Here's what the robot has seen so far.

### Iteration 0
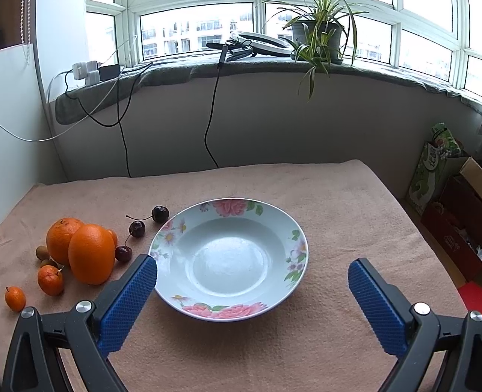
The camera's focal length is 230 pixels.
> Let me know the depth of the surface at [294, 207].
349 millimetres, roughly.

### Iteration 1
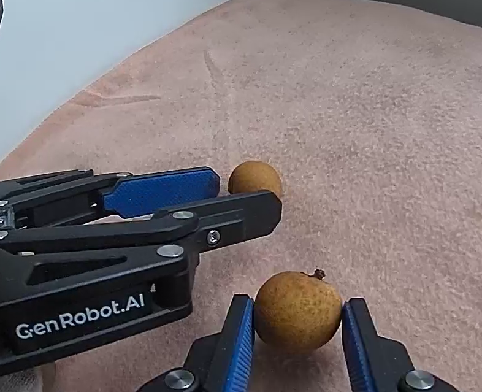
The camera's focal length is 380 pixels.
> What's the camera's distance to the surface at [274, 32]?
300 millimetres, roughly.
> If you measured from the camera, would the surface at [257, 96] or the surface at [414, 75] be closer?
Looks like the surface at [414, 75].

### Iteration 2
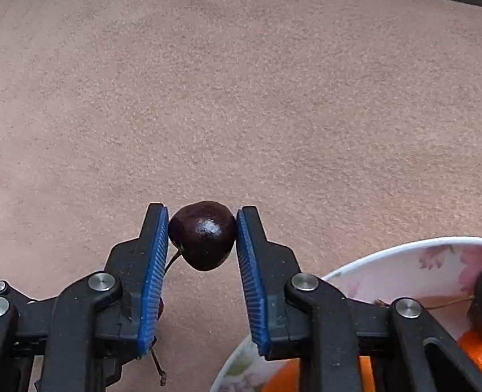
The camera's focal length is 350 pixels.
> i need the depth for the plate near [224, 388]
133 millimetres, roughly.
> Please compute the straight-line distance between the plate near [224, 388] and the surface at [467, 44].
Somewhere around 212 millimetres.
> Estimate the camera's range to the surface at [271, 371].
About 137 millimetres.

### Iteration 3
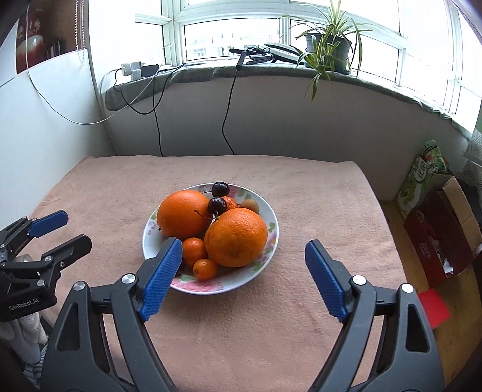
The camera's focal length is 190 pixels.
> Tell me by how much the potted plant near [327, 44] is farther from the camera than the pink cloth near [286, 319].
It's 101 millimetres farther away.
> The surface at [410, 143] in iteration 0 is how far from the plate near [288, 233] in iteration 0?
Roughly 628 millimetres.
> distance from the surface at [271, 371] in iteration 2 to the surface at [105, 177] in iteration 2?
~149 millimetres
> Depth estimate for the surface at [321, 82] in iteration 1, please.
Maybe 233 millimetres.
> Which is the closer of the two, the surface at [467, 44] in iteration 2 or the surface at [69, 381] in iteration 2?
The surface at [69, 381] in iteration 2 is nearer.
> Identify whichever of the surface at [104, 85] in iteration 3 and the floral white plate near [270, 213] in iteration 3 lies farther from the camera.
The surface at [104, 85] in iteration 3, I'd say.
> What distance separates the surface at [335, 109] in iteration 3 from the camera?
I'd say 437 millimetres.
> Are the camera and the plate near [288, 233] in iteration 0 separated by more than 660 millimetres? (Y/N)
N.
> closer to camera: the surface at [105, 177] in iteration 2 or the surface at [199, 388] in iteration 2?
That would be the surface at [199, 388] in iteration 2.
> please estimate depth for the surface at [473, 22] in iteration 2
Estimated at 155 millimetres.
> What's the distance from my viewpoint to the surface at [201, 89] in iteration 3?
It's 449 millimetres away.
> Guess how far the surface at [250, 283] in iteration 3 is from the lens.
208 millimetres.
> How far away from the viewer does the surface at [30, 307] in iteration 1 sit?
The surface at [30, 307] in iteration 1 sits about 74 millimetres away.
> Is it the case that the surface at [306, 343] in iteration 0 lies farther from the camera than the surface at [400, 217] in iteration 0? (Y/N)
N.
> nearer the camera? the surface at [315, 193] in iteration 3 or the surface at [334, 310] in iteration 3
The surface at [334, 310] in iteration 3, it seems.
